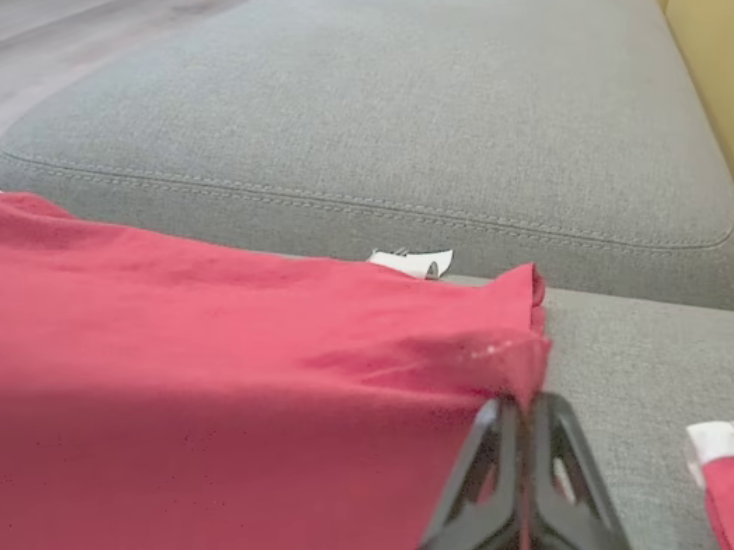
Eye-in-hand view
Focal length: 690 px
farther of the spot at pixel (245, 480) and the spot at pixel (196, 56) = The spot at pixel (196, 56)
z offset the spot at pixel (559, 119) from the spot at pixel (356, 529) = 0.351 metres
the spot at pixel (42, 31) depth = 2.100 metres
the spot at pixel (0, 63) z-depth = 1.839 metres
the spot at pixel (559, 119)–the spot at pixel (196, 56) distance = 0.294 metres
